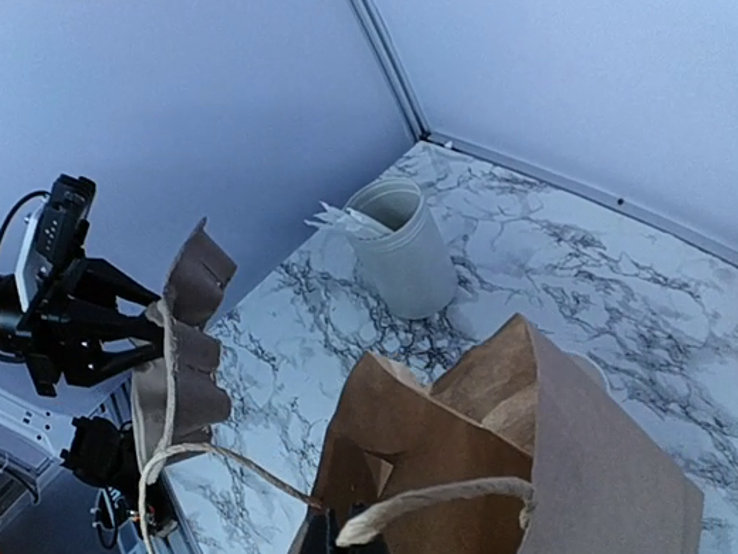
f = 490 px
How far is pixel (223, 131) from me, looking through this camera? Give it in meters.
0.727
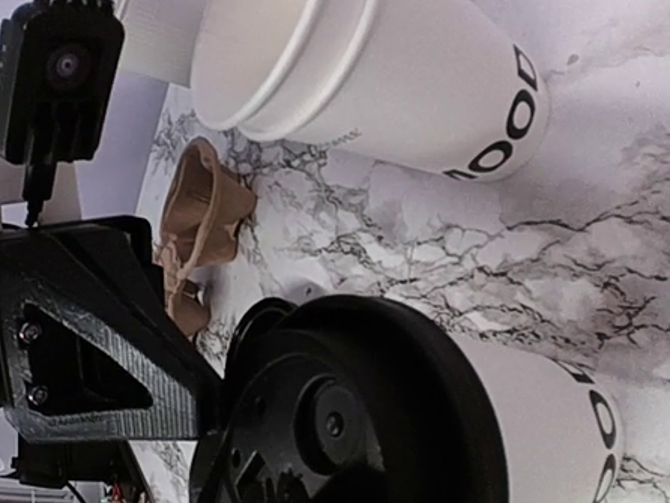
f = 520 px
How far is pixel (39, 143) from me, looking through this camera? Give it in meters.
0.136
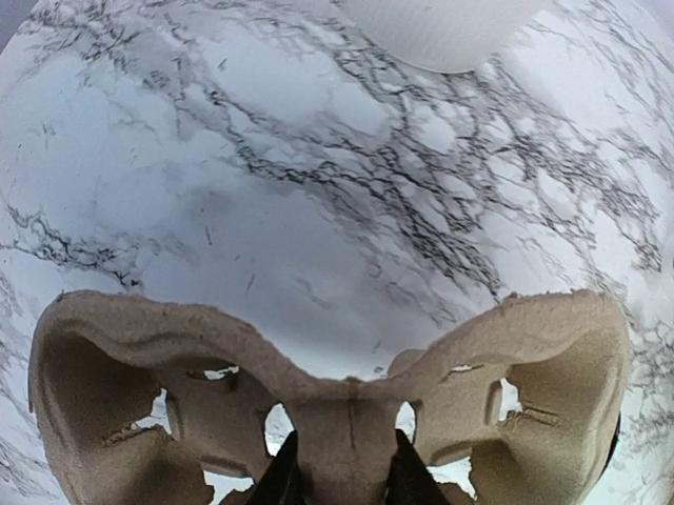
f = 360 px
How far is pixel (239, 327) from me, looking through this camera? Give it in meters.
0.074
